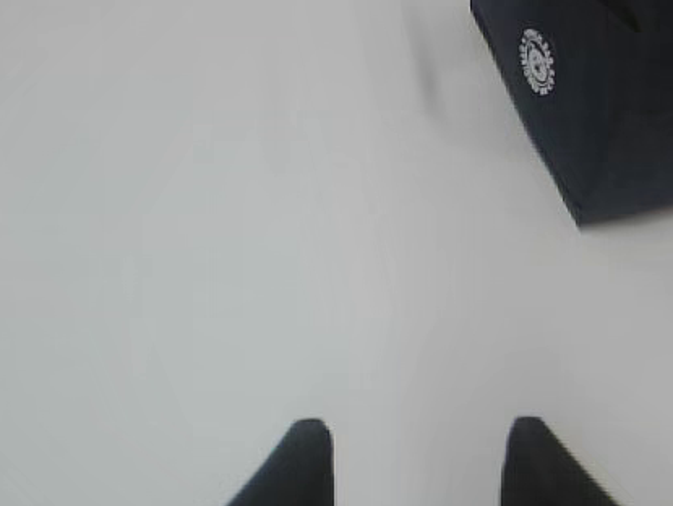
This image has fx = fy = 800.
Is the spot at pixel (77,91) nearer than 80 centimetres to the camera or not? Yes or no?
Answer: yes
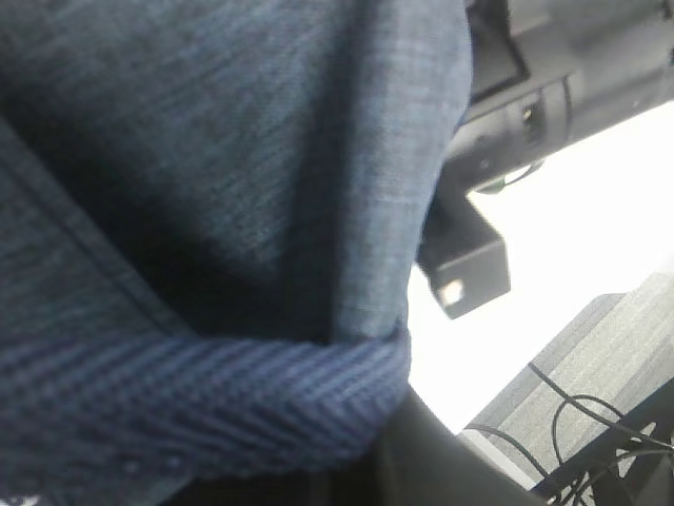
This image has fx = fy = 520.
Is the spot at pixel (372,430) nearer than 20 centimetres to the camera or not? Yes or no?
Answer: yes
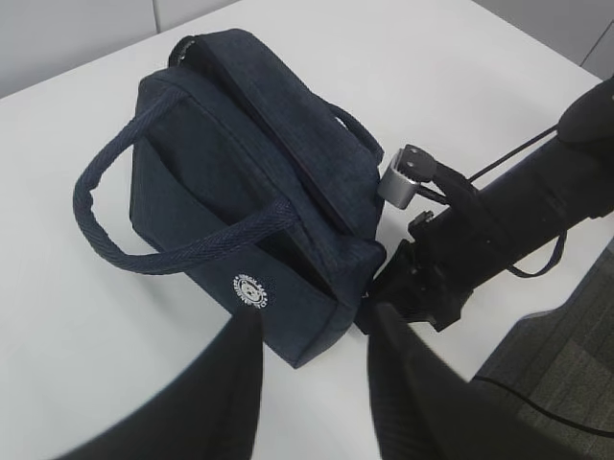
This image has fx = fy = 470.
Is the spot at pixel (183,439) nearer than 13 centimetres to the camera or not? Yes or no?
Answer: yes
